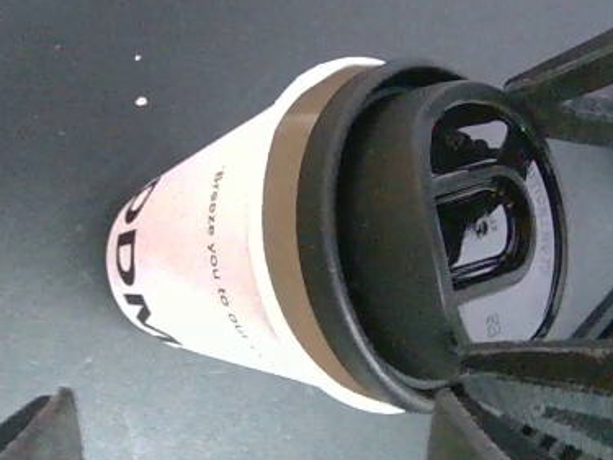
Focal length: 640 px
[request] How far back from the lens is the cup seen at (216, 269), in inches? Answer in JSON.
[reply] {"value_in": 6.0}
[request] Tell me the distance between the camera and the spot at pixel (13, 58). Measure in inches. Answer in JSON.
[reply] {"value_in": 8.4}
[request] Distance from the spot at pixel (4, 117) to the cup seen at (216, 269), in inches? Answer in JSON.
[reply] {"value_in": 4.3}
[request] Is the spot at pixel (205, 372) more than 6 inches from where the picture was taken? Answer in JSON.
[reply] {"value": true}
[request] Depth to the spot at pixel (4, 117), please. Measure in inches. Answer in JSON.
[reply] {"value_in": 8.2}
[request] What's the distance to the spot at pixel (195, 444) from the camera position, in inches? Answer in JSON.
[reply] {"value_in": 9.6}
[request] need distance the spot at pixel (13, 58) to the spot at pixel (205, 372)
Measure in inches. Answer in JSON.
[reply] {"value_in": 5.3}
